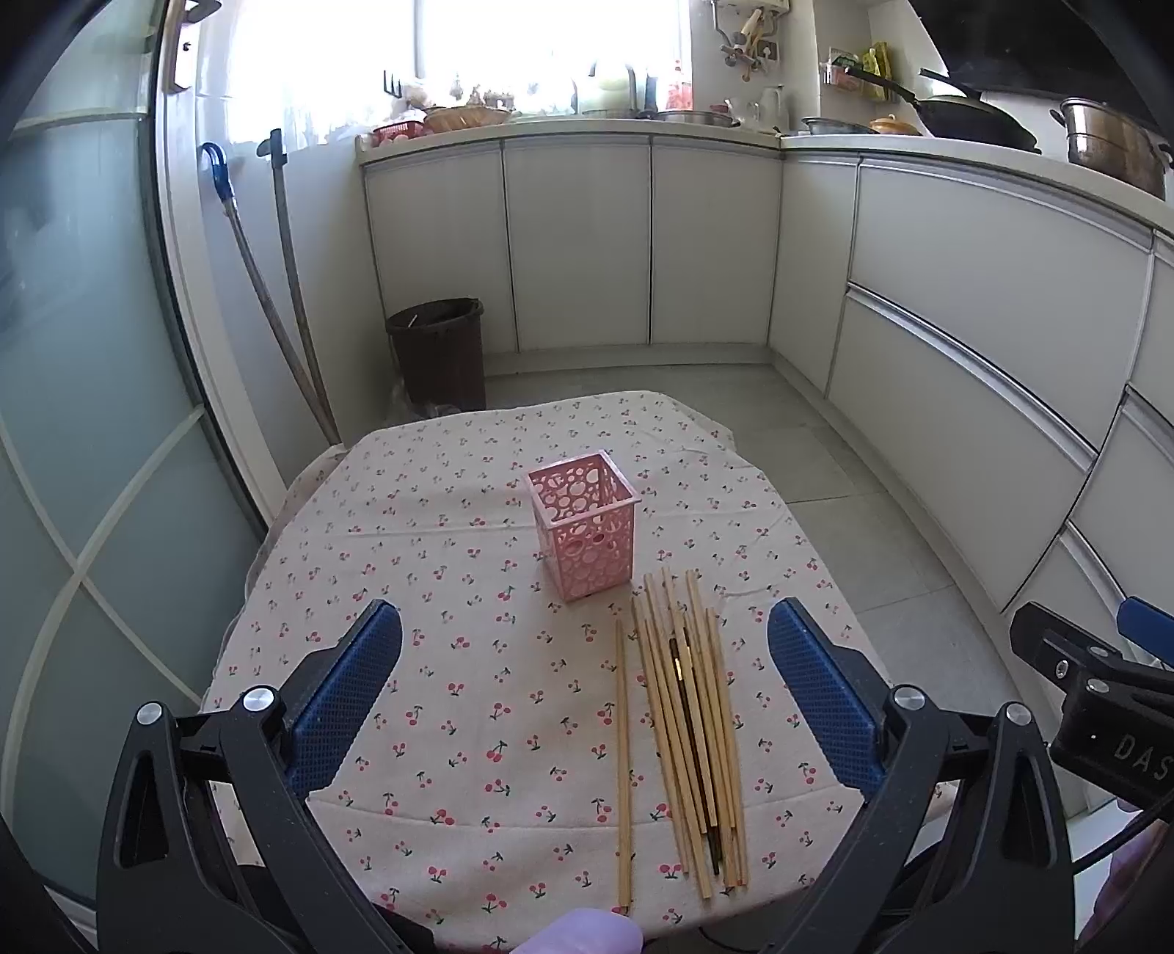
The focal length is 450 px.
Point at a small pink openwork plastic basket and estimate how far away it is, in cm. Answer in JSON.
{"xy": [596, 548], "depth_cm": 36.4}
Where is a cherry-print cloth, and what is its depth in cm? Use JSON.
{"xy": [470, 803], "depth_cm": 24.5}
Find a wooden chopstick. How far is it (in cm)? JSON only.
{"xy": [621, 637], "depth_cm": 35.8}
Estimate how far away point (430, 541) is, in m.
0.457
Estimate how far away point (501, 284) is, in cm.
118.5
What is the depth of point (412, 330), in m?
0.970
